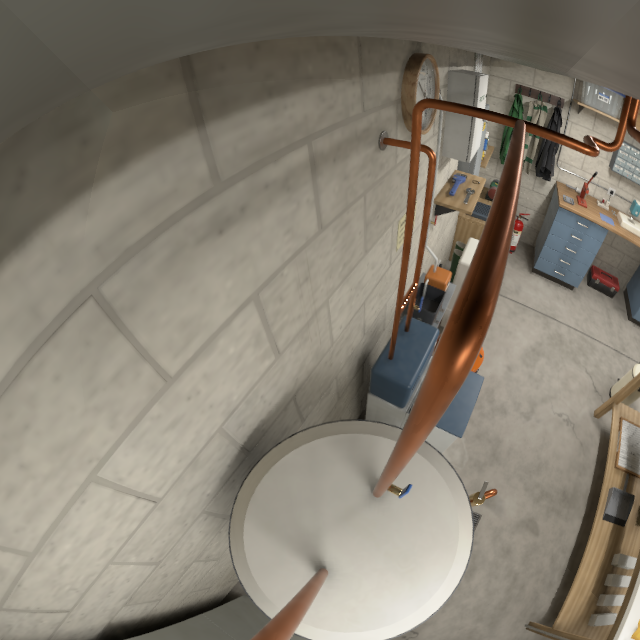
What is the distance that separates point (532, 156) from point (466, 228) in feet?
3.759

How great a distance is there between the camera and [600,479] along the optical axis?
4.440 ft

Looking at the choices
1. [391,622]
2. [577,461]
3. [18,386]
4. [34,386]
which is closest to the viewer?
[18,386]

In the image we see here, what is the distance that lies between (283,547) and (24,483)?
1.556 ft

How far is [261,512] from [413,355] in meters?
0.872

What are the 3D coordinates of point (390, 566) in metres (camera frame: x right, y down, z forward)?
(0.134, 0.468, 0.440)

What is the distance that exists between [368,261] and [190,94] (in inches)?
31.45

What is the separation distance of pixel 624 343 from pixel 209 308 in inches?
141.49

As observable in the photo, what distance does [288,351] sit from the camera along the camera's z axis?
0.778 meters

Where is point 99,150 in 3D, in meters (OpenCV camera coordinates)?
(-0.234, -0.180, 0.231)

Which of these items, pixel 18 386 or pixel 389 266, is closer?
pixel 18 386

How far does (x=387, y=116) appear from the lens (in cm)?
71.9

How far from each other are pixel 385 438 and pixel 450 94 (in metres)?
1.456

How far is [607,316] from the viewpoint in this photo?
2225 mm

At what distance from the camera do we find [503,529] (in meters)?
1.355

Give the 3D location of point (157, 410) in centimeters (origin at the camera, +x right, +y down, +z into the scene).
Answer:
(-27.5, 15.3, 45.5)

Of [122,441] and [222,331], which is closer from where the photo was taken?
[122,441]

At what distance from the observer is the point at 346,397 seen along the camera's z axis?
4.853 ft

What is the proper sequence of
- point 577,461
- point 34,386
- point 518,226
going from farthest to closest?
1. point 518,226
2. point 577,461
3. point 34,386

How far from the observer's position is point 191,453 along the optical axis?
575mm

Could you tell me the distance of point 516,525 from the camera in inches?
53.11

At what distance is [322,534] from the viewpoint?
494 mm

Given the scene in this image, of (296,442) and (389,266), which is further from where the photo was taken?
(389,266)
